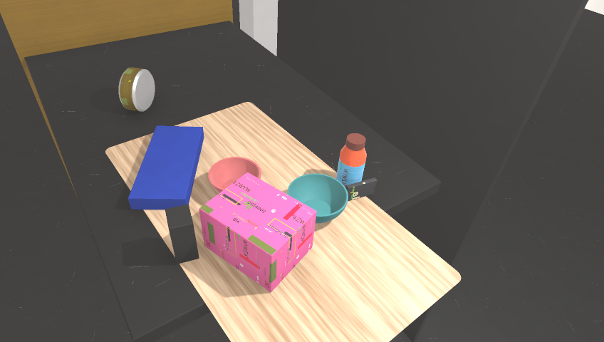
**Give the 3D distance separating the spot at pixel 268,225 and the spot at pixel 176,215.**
5 inches.

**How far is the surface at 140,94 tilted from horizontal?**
90°.

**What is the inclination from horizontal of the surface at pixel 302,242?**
90°.

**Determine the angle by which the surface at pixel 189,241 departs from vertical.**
0°.

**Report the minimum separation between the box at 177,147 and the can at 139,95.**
3 inches.

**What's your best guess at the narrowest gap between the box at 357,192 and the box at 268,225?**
4 inches.

